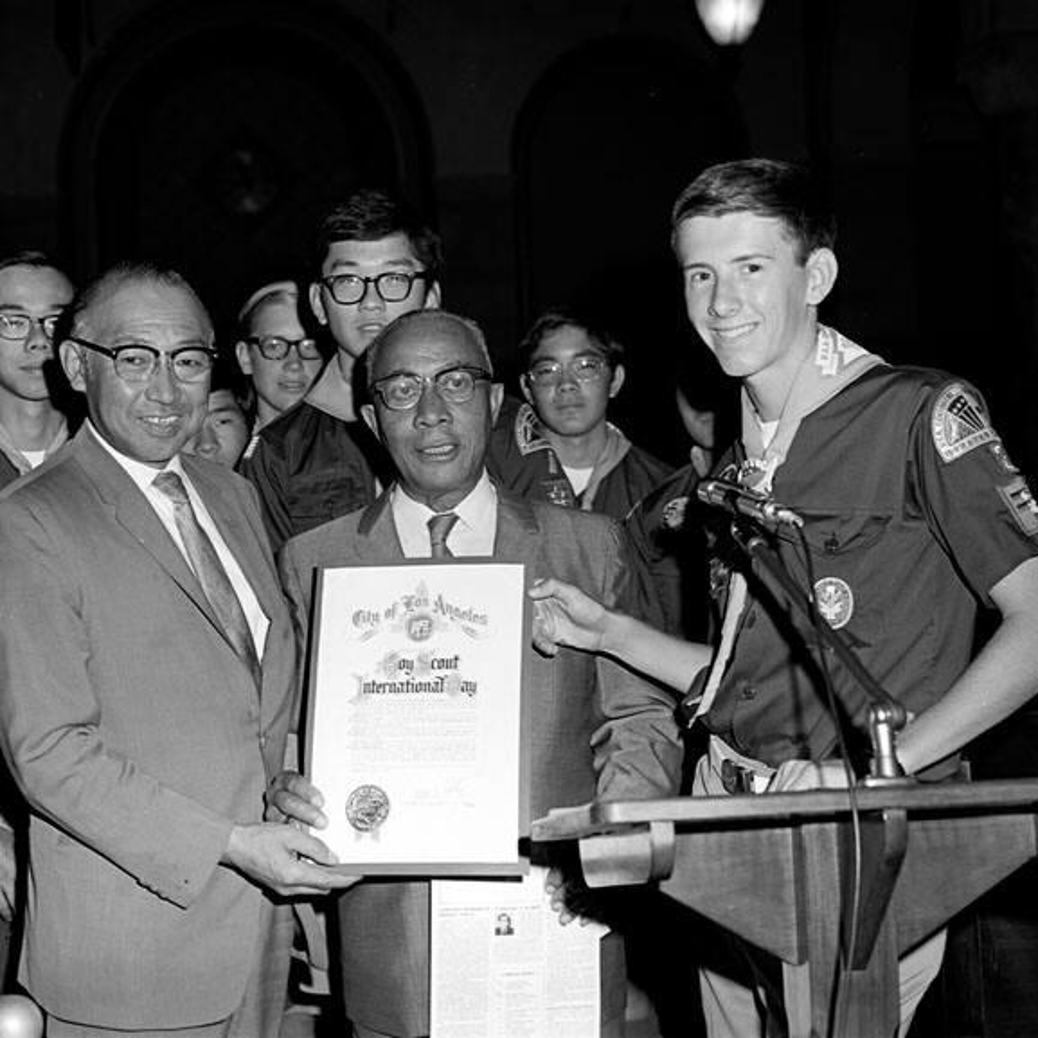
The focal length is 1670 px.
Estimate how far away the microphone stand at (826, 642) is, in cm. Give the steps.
Edges: (731, 534), (905, 777)
Real span: about 39.1 cm
Apparent span = sqrt((905 - 731)^2 + (777 - 534)^2) = 299 px
Depth = focal length * real span / apparent span = 1670 * 39.1 / 299 = 218.4 cm
